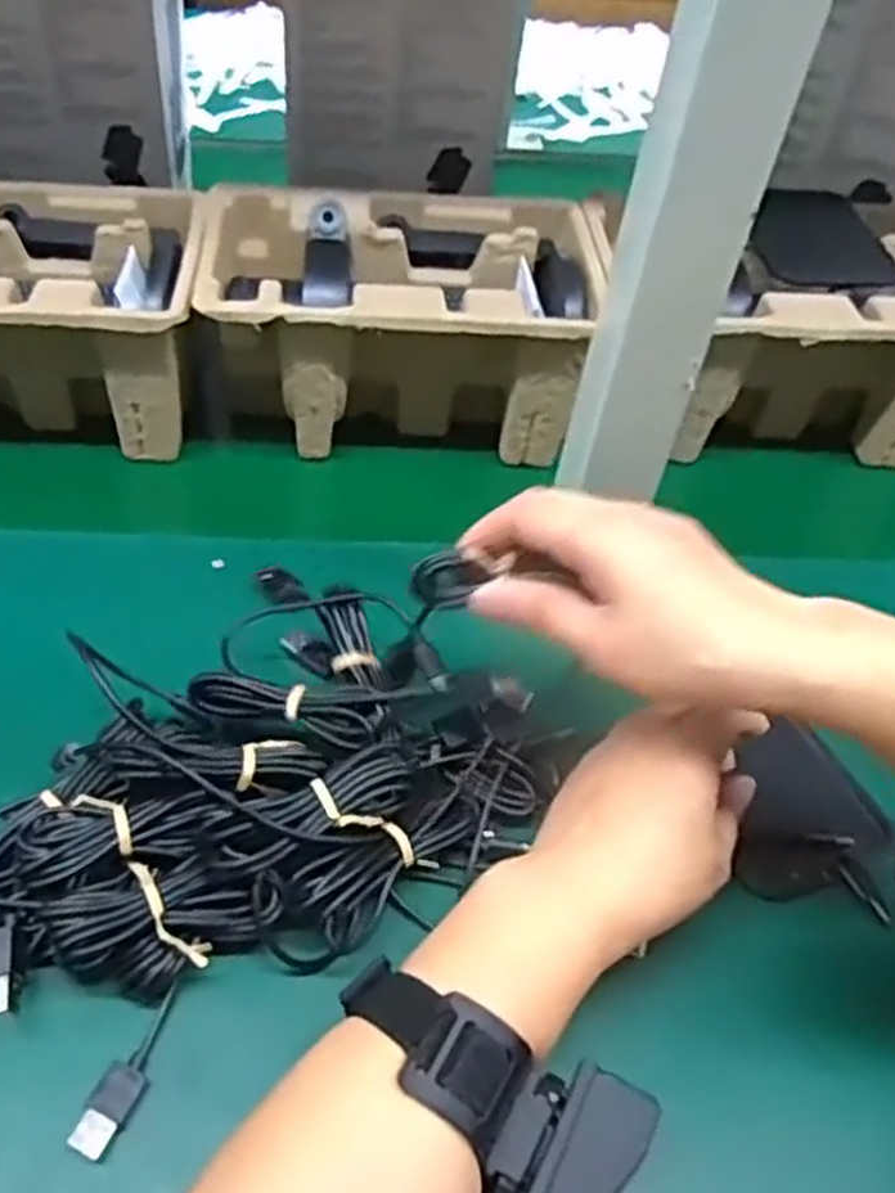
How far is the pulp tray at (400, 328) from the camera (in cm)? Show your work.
Opposite edges: (192, 310), (595, 323)
Actual span ≈ 24.4 cm
Span in pixels = √((595 − 192)² + (323 − 310)²) = 403 px
Focal length ≈ 990 px
Distance = focal length × actual span ÷ span in pixels = 990 × 24.4 ÷ 403 = 59.9 cm
